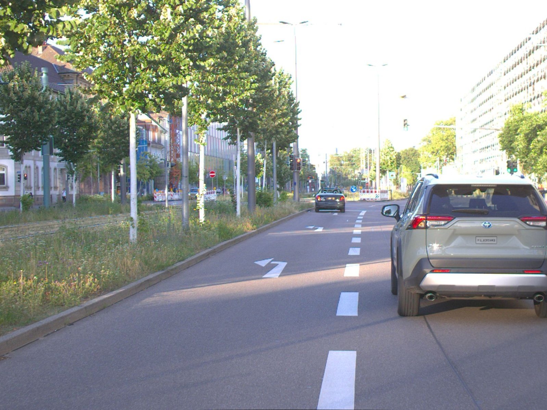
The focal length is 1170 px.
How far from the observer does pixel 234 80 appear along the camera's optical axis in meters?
32.8

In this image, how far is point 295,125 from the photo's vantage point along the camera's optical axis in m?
52.8

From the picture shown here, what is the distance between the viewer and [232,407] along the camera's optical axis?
26.4 ft

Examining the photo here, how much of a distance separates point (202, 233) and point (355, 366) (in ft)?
60.2

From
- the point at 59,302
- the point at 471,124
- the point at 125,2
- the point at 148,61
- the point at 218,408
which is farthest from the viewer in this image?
the point at 471,124

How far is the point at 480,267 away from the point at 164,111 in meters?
12.4

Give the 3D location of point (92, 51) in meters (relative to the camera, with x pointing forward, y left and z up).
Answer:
(22.32, 3.44, 2.90)

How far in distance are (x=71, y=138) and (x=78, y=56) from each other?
4129 centimetres

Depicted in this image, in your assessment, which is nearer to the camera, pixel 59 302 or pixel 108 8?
pixel 59 302

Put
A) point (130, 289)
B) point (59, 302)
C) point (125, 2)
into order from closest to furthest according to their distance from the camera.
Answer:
point (59, 302) → point (130, 289) → point (125, 2)

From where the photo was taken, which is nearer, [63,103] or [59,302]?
[59,302]

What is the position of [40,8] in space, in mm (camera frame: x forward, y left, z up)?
(13403, 2655, 2234)

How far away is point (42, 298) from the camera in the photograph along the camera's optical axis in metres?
13.3

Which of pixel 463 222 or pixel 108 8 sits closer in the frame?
pixel 463 222

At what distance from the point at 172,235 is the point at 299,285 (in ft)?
22.7

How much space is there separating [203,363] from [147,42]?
13.3m

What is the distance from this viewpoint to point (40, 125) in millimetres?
53743

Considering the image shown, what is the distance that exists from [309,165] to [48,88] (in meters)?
28.1

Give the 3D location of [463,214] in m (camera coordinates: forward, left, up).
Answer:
(12.11, -1.97, -0.10)

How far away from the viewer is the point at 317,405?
8053mm

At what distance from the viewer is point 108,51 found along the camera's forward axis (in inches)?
882

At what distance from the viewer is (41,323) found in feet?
38.7

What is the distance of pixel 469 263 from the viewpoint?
12079mm
